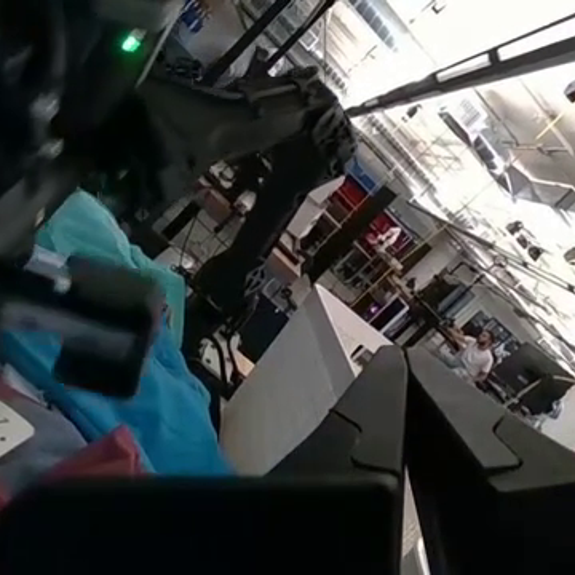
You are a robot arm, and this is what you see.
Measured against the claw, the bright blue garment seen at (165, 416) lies left.
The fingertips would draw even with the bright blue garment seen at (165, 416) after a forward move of 10.2 inches.
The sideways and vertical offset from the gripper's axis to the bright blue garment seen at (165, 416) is 6.2 inches left and 7.5 inches down.
